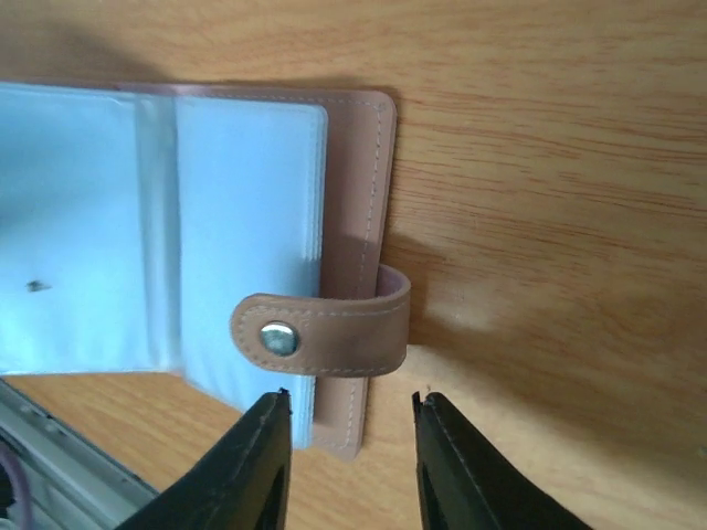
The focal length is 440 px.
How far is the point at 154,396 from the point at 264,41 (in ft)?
0.479

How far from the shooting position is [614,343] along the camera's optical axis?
9.0 cm

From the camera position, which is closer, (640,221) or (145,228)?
(640,221)

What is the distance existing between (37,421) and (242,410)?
0.222 meters

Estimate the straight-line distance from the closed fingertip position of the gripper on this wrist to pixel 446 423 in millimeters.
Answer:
26

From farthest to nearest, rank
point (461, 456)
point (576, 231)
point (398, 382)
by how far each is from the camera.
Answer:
1. point (398, 382)
2. point (576, 231)
3. point (461, 456)

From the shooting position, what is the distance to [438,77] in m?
0.096

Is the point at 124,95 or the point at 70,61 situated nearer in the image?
the point at 124,95

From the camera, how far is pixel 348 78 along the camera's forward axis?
0.107 meters

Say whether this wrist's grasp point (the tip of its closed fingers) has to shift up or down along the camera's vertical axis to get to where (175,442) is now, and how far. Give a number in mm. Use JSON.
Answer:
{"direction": "down", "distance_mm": 42}

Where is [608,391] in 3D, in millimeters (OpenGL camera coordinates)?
(56, -28, -93)

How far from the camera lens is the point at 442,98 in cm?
9.7

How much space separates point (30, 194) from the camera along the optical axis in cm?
12.7

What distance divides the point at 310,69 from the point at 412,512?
0.128 metres

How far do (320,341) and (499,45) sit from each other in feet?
0.237

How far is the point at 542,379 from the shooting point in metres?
0.100

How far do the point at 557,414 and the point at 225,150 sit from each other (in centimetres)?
10.4

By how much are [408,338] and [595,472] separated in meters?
0.052

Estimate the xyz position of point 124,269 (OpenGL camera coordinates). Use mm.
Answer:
(-74, -3, -141)

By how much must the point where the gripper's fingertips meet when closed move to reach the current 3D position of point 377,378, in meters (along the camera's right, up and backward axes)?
(0.007, 0.001, -0.028)

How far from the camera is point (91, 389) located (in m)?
0.208

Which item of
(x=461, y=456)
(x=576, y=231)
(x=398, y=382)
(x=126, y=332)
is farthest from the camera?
(x=126, y=332)

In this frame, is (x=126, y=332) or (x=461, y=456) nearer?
(x=461, y=456)

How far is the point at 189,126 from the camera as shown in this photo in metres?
0.122

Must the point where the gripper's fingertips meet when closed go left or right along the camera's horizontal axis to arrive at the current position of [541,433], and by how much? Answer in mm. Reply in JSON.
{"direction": "right", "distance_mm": 45}

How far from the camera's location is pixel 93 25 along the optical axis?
14.9 centimetres

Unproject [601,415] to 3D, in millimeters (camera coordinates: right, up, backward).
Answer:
(55, -34, -95)
